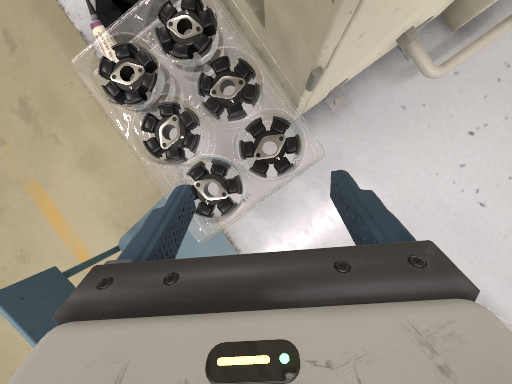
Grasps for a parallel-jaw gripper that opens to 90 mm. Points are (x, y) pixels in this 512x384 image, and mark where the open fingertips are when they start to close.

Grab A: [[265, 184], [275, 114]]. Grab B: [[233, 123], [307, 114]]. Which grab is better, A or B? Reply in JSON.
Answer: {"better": "A", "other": "blocked"}

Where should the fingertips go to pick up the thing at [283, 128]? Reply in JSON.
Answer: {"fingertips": [[233, 150], [306, 149]]}

